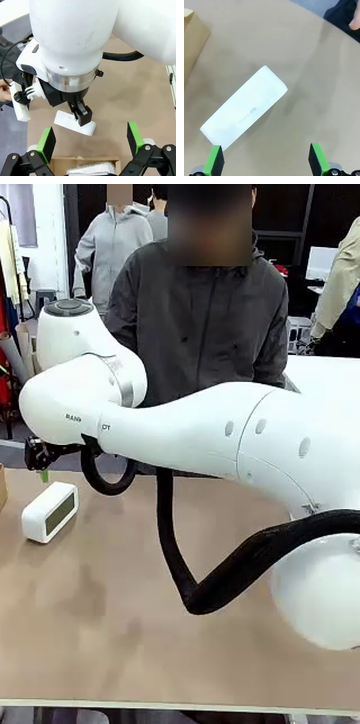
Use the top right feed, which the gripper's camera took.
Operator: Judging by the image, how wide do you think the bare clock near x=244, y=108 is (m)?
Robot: Roughly 0.047 m.
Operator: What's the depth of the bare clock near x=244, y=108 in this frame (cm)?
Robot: Approximately 21.3 cm.
